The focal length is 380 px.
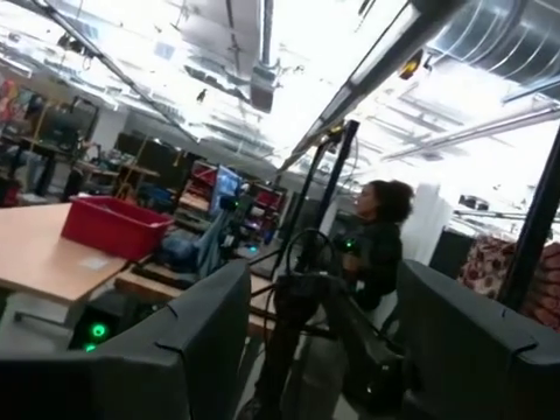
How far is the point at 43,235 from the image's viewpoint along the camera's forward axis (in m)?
1.821

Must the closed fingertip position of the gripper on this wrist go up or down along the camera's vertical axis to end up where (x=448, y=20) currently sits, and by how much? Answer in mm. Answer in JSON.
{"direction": "up", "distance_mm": 841}

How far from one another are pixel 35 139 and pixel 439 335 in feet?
19.246

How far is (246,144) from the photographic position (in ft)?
17.946

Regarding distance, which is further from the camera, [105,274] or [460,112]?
[460,112]

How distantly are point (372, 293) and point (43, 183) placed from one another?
462.1cm

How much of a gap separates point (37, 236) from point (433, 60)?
3.335 m

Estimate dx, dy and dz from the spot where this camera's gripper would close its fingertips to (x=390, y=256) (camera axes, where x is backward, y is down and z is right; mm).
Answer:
(-2005, 241, 611)

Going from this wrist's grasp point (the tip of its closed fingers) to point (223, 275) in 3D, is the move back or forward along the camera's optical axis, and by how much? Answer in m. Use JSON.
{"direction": "back", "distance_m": 0.019}

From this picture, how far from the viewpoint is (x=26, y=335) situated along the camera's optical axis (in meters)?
2.485

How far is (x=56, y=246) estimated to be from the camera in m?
1.735

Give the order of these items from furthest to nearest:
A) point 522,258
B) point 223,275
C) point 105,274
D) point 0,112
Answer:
point 0,112, point 105,274, point 522,258, point 223,275

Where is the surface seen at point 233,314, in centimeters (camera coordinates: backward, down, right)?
(-8.2, 2.3, -1.0)

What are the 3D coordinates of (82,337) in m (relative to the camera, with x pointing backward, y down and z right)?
(-2.047, 0.685, -1.058)

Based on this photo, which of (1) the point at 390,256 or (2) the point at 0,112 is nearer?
(1) the point at 390,256

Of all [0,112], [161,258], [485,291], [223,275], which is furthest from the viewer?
[0,112]

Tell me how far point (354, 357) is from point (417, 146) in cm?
488.5

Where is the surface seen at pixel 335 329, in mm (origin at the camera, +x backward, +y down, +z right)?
(-552, 176, 82)

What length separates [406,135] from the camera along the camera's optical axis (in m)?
4.978

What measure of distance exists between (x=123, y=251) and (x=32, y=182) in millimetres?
3885

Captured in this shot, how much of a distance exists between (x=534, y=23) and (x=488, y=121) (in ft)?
5.855

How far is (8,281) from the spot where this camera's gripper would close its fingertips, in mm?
1442

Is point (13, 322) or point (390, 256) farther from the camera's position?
point (13, 322)

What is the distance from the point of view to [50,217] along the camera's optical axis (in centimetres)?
219.4

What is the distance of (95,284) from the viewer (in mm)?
1456

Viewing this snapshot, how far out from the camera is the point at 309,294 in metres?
0.634

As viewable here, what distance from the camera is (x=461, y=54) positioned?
2.317 meters
